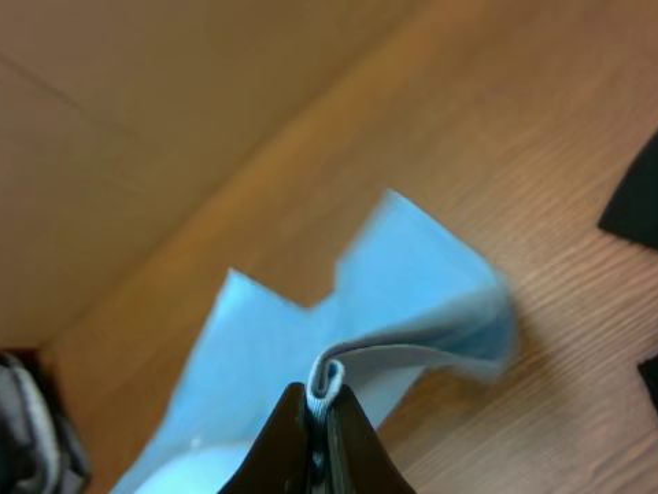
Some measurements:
1. For the log: distance between point 40,44 and point 302,314? In cm, please. Tell me briefly.
The straight-line distance between point 40,44 and point 302,314 is 39.6 centimeters.
2. Determine whether point 302,314 is positioned farther from the camera than point 613,264. Return a boolean.
True
3. Please give distance of point 488,157 from point 376,443. In cm, please. Tell me briefly.
Going straight from point 488,157 to point 376,443 covers 48.6 centimeters.
4. how far point 98,261 from point 613,264
In cm, please. Use a full sentence.
A straight line from point 98,261 to point 613,264 would be 67.0 centimeters long.
